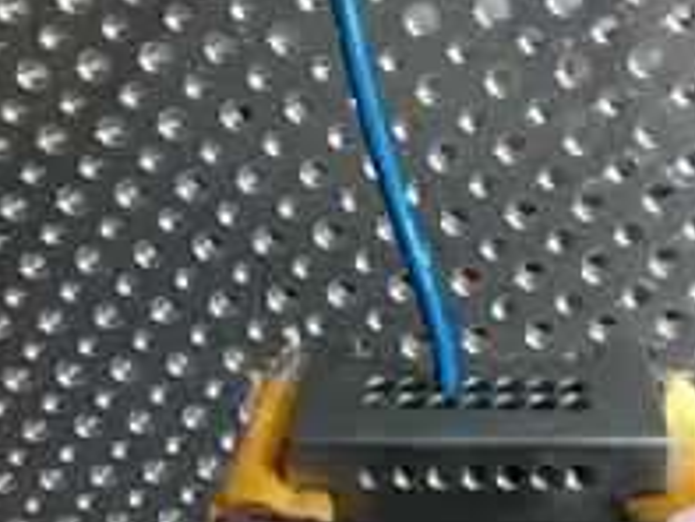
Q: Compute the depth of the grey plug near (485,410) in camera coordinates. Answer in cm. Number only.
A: 11.7
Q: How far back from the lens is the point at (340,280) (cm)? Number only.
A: 33.3
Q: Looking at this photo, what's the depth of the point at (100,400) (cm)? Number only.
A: 37.3
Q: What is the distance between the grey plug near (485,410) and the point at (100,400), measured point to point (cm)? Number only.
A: 27.6
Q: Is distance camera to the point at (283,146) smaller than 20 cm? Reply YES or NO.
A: NO
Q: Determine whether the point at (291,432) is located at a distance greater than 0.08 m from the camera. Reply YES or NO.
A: YES
